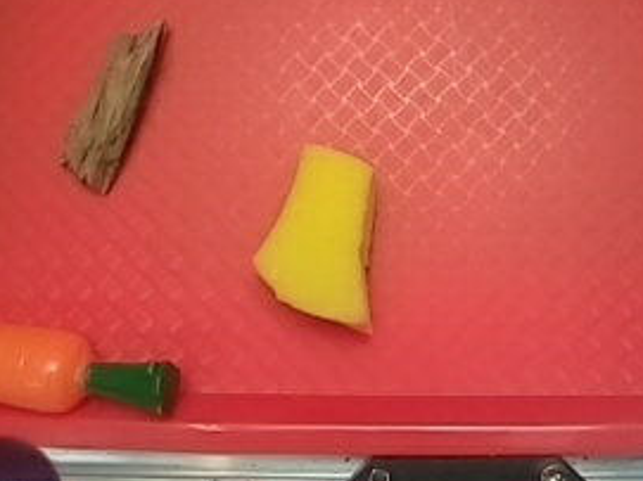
Is the spot located at (319,238) more distant from the camera than 160 mm? Return a boolean. true
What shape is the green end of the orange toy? A tapered stub, wider at the tip
Camera-to-spot at (416,235) range? (in millimeters) Tell me briefly. I'd say 289 mm.
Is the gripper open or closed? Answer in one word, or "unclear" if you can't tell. Unclear
How far away from the viewer does the spot at (554,254) sit? (in millimeters) Tell me briefly. Close to 285 mm.
I want to know how far the spot at (22,159) is from the camera. (in millimeters) Tell me briefly. Looks like 302 mm.
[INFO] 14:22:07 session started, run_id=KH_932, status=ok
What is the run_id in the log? The run_id is KH_932.
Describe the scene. A red surface with a woven-looking texture holds a flat yellow piece near the middle and a rough brown piece that looks like wood or bark at the upper left. An orange toy carrot with a green top lies at the lower left. Along the bottom, past the red rim, there is a metallic strip and a dark fitting.
